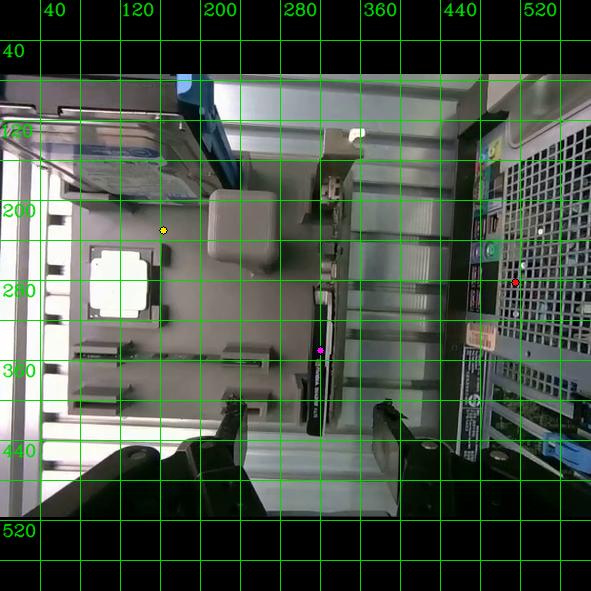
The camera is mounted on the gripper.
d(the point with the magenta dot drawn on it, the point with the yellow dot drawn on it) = 16.0 centimetres
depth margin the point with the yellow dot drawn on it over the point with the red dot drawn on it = 5.5 centimetres
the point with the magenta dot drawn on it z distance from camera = 21.5 centimetres
